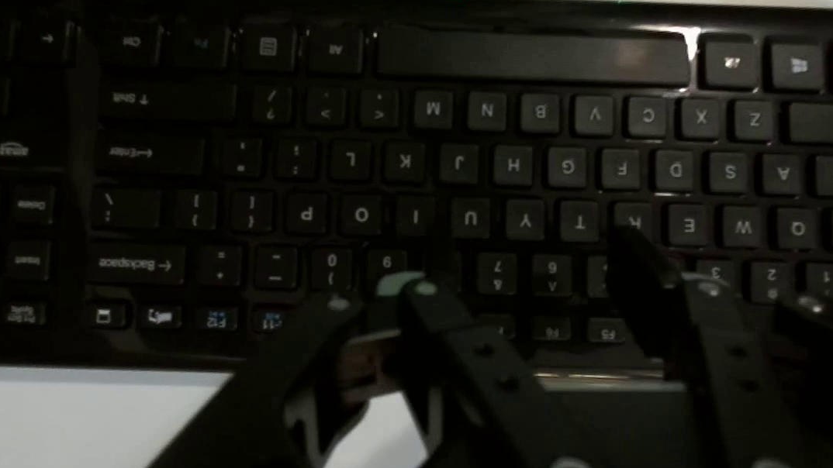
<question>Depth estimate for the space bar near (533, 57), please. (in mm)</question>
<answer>201 mm</answer>
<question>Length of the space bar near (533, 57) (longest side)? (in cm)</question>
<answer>10.9 cm</answer>
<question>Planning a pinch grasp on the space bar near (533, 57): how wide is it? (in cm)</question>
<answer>1.6 cm</answer>
